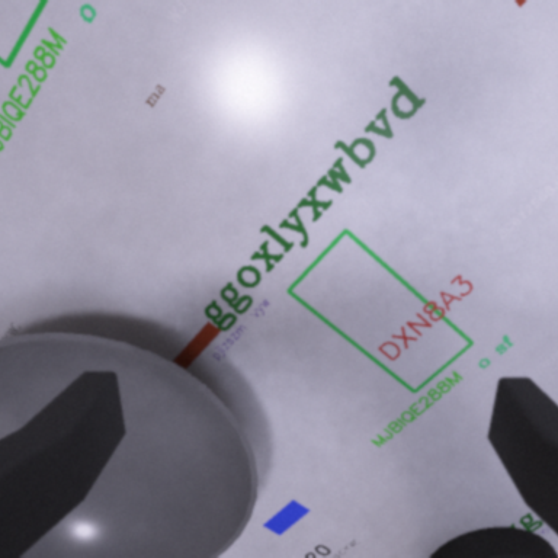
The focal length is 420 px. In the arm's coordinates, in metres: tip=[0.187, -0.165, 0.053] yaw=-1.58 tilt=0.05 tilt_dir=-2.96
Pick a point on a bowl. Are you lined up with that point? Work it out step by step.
Bowl: pixel (154, 471)
Spot straight below the gripper: (308, 262)
Offset right in the image ≈ -0.083 m
Offset up in the image ≈ -0.121 m
Image right, in the arm's axes = (cos(yaw), sin(yaw)) = (cos(-1.58), sin(-1.58)) = (-0.009, -1.000)
Image up, in the arm's axes = (-sin(yaw), cos(yaw)) = (1.000, -0.009)
Move = offset right × image right + offset up × image up = -0.083 × (-0.009, -1.000) + (-0.121) × (1.000, -0.009) = (-0.120, 0.084) m
New position = tip + move = (0.187, -0.165) + (-0.120, 0.084) = (0.067, -0.081) m
Distance to move = √((-0.120)² + 0.084²) = 0.146 m
Lined up (within 0.02 m)? 0.146 ≥ 0.02, so no
